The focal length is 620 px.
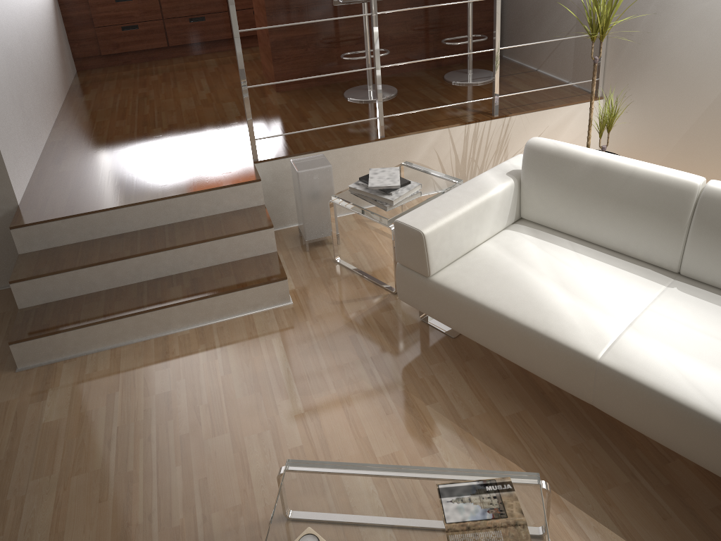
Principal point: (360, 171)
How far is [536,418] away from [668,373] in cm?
55

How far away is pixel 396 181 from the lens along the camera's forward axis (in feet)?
9.73

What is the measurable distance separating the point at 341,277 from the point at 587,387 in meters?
1.42

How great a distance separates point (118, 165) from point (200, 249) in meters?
0.91

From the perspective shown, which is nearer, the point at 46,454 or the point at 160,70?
the point at 46,454

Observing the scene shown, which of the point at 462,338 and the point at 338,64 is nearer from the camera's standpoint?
the point at 462,338

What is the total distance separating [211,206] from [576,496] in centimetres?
210

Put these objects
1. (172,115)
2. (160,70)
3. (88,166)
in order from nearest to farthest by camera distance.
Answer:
(88,166) → (172,115) → (160,70)

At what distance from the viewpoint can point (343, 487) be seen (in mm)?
1735

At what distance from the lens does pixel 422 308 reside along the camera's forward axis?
2.50 metres

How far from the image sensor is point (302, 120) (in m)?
4.03

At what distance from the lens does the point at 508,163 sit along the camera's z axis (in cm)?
287

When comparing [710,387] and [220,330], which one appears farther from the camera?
[220,330]

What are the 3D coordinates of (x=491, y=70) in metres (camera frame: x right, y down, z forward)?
(1.02, -0.79, 4.80)

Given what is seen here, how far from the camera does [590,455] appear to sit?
207 centimetres

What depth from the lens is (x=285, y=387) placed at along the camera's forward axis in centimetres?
246

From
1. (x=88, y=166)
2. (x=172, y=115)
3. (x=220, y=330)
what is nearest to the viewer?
(x=220, y=330)

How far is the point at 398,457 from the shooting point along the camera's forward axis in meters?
2.11

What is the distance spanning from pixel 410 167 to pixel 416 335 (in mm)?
989

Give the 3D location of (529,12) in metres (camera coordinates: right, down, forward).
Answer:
(1.28, -1.20, 4.65)

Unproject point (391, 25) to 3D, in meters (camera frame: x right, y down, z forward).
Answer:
(0.24, -1.12, 4.74)

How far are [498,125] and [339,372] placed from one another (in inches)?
78.0

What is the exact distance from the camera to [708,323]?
202 cm
